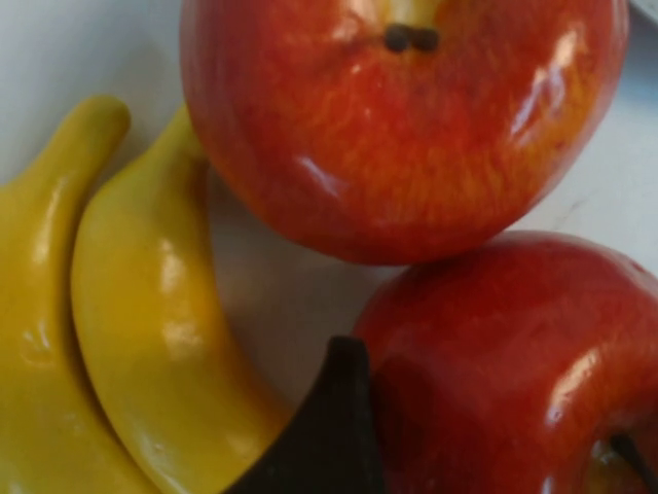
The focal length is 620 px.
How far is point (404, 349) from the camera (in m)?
0.114
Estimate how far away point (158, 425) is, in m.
0.145
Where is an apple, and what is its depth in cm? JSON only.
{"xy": [512, 349], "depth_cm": 10.5}
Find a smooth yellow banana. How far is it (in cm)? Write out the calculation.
Location: (188, 406)
Edges: (79, 340), (217, 294)
Size in the image = √((217 - 79)² + (340 - 294)²) = 145 px
Physical size ≈ 3.3 cm
Depth = focal length · physical size / size in the image = 620 · 3.3 / 145 = 14.1 cm
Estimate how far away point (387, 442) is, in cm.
11.0
